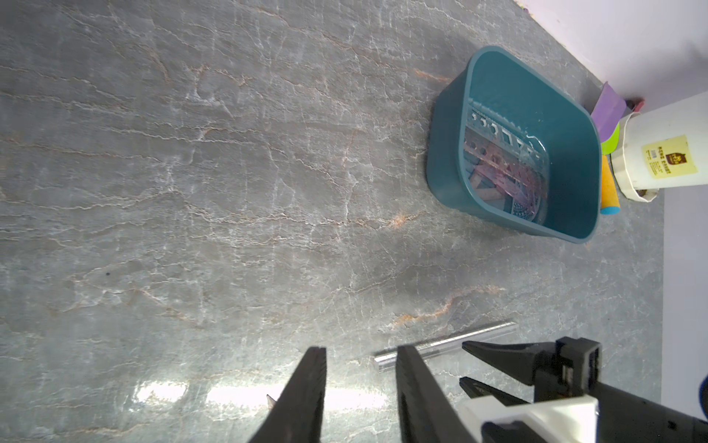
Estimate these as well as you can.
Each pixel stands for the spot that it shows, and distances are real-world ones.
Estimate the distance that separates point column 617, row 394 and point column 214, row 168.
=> 321 mm
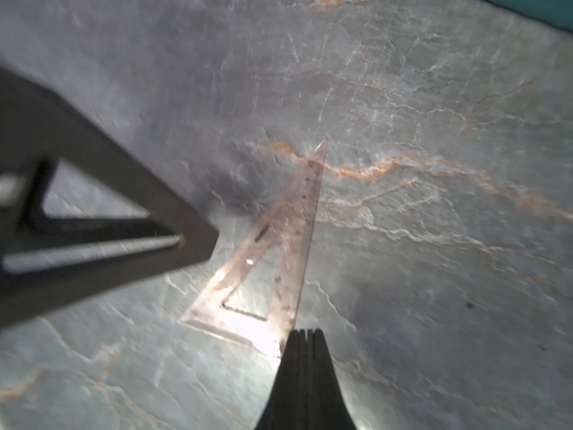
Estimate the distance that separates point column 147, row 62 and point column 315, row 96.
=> 135 mm
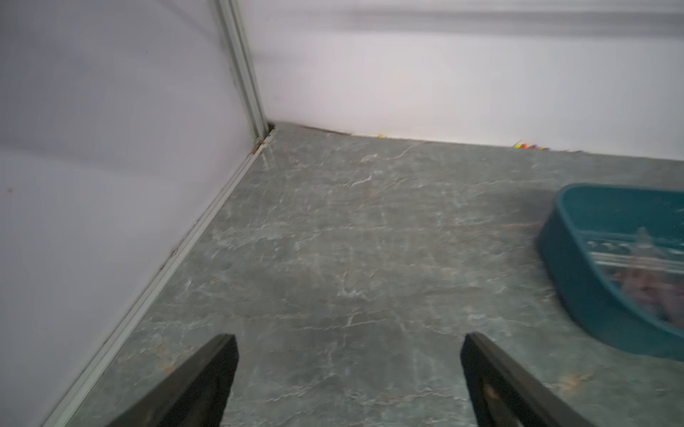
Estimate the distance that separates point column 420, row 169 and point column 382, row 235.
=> 154 mm
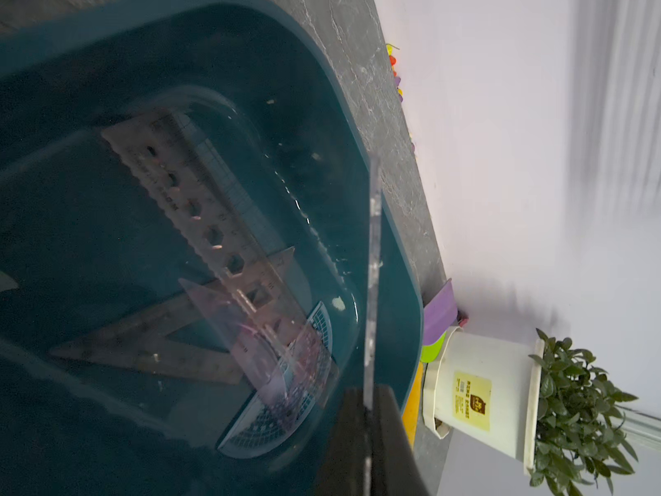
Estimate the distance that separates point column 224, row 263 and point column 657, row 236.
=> 448 mm
